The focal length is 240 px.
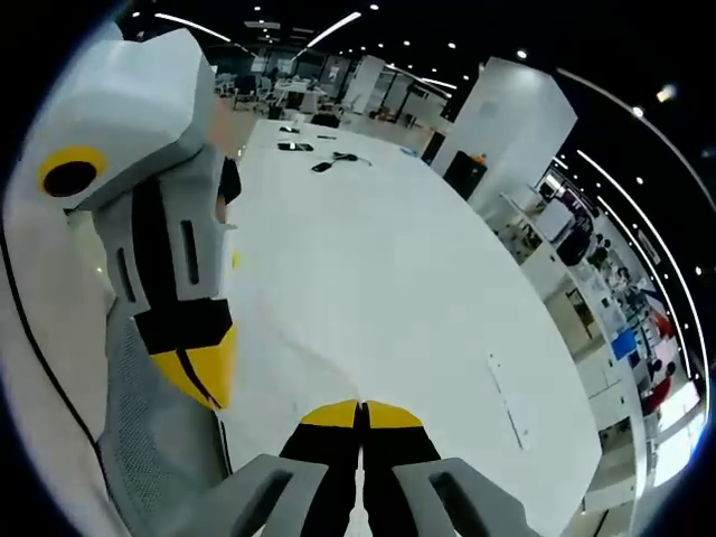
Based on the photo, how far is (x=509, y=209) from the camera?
2553 millimetres

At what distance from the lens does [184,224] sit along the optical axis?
74 millimetres

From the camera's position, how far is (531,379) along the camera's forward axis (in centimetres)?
51.8

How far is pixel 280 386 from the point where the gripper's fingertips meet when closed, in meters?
0.259

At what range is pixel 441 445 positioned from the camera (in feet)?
1.117

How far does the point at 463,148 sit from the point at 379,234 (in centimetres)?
268.5

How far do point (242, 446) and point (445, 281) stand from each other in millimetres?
618

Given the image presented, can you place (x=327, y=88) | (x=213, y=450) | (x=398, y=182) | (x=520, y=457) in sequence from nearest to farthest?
1. (x=213, y=450)
2. (x=520, y=457)
3. (x=398, y=182)
4. (x=327, y=88)

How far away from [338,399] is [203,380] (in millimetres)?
289

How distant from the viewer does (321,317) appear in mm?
434

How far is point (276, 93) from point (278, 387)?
18.192 ft

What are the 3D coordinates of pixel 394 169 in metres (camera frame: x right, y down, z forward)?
(0.182, -0.619, 1.120)

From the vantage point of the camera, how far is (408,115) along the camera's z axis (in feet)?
16.860

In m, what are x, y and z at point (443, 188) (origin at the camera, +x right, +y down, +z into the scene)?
(0.487, -0.576, 1.227)

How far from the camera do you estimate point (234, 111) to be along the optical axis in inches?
146.92

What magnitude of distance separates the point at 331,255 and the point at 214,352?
46.9cm

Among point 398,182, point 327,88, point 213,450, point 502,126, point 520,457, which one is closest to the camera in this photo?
point 213,450

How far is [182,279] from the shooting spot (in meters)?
0.078

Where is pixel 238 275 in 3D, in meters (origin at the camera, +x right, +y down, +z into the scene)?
(-0.237, -0.023, 0.422)

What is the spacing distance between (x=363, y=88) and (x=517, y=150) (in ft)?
15.094

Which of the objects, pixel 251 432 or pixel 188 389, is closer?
pixel 188 389

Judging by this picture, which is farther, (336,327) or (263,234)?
(263,234)

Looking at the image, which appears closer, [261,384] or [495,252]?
[261,384]

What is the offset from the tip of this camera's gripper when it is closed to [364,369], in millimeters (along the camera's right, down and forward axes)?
(-3, 88, 268)

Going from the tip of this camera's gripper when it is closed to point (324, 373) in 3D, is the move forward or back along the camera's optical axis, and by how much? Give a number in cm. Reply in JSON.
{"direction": "forward", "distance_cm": 24.1}

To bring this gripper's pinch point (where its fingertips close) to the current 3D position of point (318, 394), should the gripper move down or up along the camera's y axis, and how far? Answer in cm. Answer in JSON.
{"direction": "down", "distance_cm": 11.2}

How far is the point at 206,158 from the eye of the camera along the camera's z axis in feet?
0.218
